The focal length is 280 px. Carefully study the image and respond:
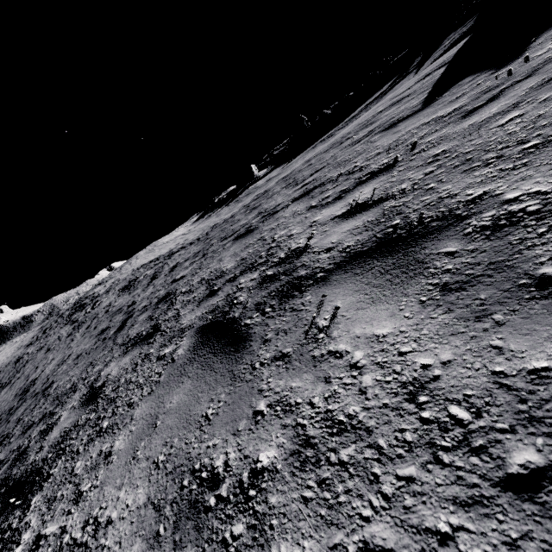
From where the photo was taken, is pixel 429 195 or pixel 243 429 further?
pixel 429 195

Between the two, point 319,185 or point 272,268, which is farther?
point 319,185

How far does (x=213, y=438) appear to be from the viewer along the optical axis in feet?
4.83

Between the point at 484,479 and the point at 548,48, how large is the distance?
5.26 meters

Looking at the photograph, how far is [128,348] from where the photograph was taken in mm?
4703

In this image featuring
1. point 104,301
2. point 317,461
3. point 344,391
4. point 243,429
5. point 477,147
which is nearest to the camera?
point 317,461

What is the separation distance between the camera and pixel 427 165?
2775mm

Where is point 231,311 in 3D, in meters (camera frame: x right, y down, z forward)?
(-0.46, 0.37, 2.86)

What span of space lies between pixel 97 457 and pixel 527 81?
5464mm

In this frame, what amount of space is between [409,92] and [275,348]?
1092 cm

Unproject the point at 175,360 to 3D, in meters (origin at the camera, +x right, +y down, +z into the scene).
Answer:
(-1.01, 0.85, 2.77)

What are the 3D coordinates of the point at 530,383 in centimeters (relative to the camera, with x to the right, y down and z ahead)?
(75, 31, 81)

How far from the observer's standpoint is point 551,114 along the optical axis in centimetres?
204

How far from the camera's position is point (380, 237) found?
2.12m

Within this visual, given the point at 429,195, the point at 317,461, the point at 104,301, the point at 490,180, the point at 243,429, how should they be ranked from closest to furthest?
the point at 317,461 → the point at 243,429 → the point at 490,180 → the point at 429,195 → the point at 104,301

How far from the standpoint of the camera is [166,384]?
2.46 meters

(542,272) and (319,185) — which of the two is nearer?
(542,272)

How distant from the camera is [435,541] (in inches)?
26.5

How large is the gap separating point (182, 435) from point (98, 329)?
34.2 feet

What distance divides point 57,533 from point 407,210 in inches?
128

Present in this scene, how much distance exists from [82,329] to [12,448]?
11.1 meters

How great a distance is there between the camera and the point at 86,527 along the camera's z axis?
61.6 inches

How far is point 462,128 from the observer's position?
3035 millimetres
